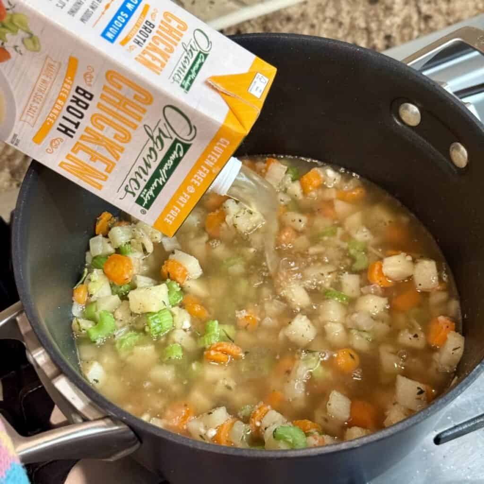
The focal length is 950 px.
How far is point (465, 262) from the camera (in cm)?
56.6
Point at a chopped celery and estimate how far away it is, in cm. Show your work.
Location: (290, 436)
Edge pixels: (274, 429), (306, 444)
Apparent span = sqrt((306 - 274)^2 + (444 - 429)^2) = 35 px
Actual span ≈ 1.8 cm
Depth = focal length * actual span / apparent span = 950 * 1.8 / 35 = 48.9 cm
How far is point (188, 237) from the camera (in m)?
0.60
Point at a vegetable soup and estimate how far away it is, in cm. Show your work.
Location: (272, 322)
Edge pixels: (72, 325), (458, 305)
Apparent span = sqrt((458 - 72)^2 + (325 - 305)^2) = 387 px
Actual span ≈ 22.7 cm
Depth = focal length * actual span / apparent span = 950 * 22.7 / 387 = 55.7 cm
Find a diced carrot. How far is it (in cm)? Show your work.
Location: (223, 352)
Edge pixels: (203, 354), (241, 350)
Apparent span = sqrt((241 - 203)^2 + (354 - 350)^2) = 38 px
Actual span ≈ 2.2 cm
Depth = focal length * actual span / apparent span = 950 * 2.2 / 38 = 55.0 cm
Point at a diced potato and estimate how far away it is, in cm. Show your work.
Location: (148, 299)
Edge pixels: (129, 303), (167, 295)
Apparent span = sqrt((167 - 129)^2 + (303 - 295)^2) = 39 px
Actual span ≈ 2.3 cm
Depth = focal length * actual span / apparent span = 950 * 2.3 / 39 = 56.0 cm
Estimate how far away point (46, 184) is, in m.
0.51
